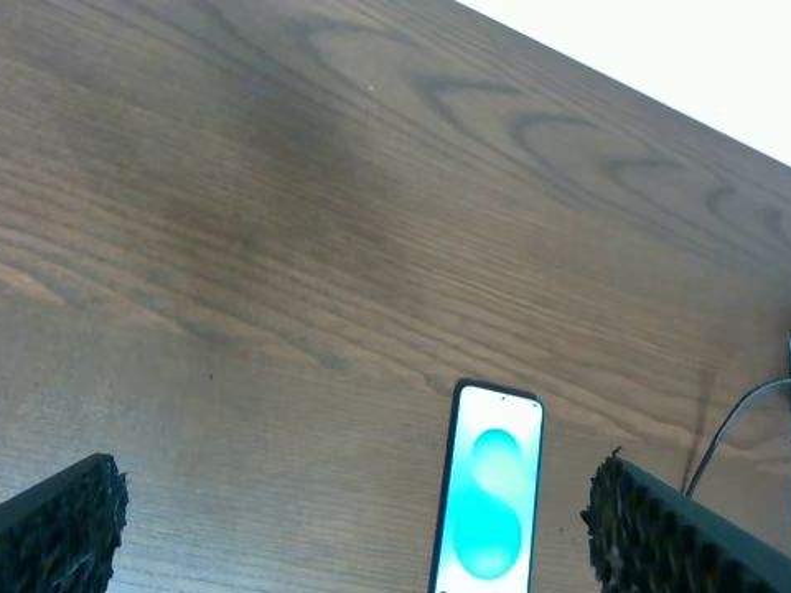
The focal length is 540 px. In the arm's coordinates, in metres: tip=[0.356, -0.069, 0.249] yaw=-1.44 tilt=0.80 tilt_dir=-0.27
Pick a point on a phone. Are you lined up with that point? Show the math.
Phone: at (491, 476)
Going straight down, the gripper lands at: (199, 452)
Gap right in the picture ≈ 0.203 m
Gap up in the picture ≈ -0.016 m
Picture right, in the arm's axes = (cos(yaw), sin(yaw)) = (cos(-1.44), sin(-1.44)) = (0.130, -0.991)
Picture up, in the arm's axes = (-sin(yaw), cos(yaw)) = (0.991, 0.130)
Move = gap right × picture right + gap up × picture up = 0.203 × (0.130, -0.991) + (-0.016) × (0.991, 0.130) = (0.011, -0.203) m
New position = tip + move = (0.356, -0.069) + (0.011, -0.203) = (0.367, -0.272) m
Distance to move = √(0.011² + (-0.203)²) = 0.203 m
Lined up (within 0.02 m)? 0.203 ≥ 0.02, so no
